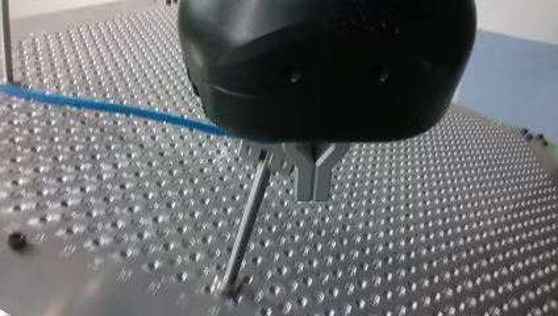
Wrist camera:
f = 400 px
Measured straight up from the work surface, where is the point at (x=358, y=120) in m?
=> 0.180 m
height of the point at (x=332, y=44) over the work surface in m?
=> 0.195 m
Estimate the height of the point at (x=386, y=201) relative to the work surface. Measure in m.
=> 0.000 m
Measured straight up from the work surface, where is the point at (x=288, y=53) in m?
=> 0.191 m
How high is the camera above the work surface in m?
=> 0.213 m
